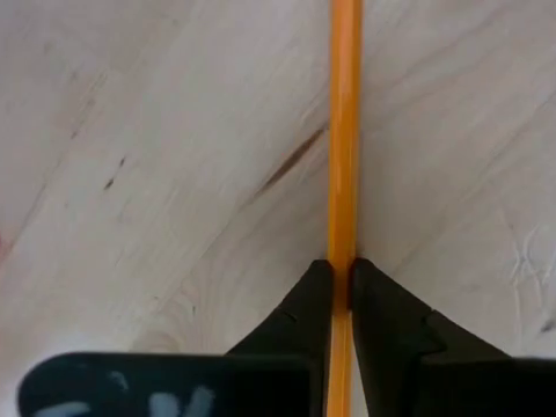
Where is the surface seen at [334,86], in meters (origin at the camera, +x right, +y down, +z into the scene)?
(0.014, -0.030, 0.092)

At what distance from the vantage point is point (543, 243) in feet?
0.31

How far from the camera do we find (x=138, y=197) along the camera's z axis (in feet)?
0.34

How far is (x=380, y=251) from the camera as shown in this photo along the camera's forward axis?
0.323ft

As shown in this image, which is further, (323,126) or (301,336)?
(323,126)

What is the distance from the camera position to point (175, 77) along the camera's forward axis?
0.320ft

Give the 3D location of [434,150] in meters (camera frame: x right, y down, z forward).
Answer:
(0.040, -0.015, 0.093)

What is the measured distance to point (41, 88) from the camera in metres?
0.10

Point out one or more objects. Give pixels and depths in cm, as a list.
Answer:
- orange pencil [343,127]: 9.3 cm

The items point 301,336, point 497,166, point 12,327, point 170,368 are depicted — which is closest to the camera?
point 170,368

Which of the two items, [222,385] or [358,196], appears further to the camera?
[358,196]

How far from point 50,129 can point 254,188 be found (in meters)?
0.06

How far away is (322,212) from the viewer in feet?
0.32

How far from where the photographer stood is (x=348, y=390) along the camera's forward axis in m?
0.10

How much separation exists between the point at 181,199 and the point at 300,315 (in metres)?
0.05

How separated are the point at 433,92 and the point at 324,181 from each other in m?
0.04

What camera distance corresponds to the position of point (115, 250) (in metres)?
0.11

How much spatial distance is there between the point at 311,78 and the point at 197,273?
2.37 inches
